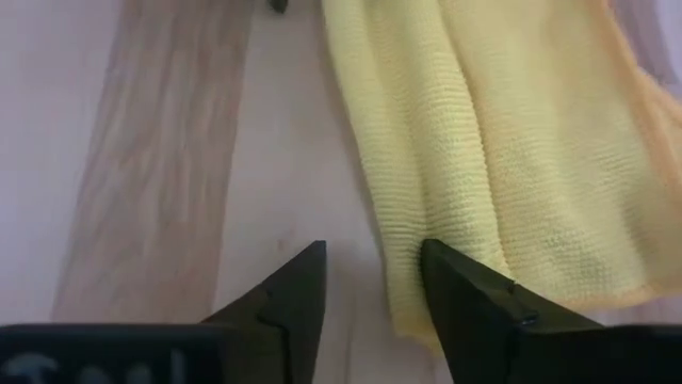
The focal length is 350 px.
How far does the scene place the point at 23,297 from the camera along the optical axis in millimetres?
99

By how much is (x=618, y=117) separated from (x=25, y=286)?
0.204 m

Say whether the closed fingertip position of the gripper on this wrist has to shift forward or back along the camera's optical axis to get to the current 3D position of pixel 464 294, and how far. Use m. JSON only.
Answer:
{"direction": "back", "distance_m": 0.033}

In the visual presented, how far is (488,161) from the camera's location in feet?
0.386

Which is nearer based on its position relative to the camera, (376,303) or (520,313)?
(520,313)

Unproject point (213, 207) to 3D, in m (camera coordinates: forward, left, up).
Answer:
(0.108, 0.040, -0.004)

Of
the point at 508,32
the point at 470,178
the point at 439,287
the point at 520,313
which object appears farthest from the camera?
the point at 508,32

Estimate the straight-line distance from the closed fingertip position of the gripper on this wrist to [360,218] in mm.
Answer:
12

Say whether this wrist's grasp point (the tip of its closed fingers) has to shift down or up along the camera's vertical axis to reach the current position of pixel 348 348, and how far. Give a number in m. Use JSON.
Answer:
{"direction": "down", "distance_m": 0.028}

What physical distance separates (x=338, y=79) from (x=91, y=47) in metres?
0.084

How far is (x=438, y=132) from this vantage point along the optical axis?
112mm

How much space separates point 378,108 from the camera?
0.388 ft

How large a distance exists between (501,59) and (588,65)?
0.036m

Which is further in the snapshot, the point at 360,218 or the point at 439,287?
the point at 360,218

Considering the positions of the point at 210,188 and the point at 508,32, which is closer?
the point at 210,188

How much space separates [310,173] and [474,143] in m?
0.055

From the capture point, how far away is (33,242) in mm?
102

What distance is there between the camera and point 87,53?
11.4 centimetres

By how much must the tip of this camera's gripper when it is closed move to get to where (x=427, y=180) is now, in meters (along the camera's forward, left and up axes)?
(0.003, -0.017, 0.023)

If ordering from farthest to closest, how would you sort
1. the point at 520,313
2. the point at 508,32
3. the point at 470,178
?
the point at 508,32 → the point at 470,178 → the point at 520,313

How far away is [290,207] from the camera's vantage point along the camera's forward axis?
110mm

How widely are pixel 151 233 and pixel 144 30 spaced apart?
70mm

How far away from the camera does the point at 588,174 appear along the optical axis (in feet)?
0.398

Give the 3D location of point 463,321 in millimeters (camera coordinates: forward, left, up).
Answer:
(76, -27, -29)

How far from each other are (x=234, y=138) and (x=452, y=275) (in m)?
0.079

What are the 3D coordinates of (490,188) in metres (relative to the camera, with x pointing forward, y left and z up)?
(0.116, -0.050, 0.002)

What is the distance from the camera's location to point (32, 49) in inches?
4.45
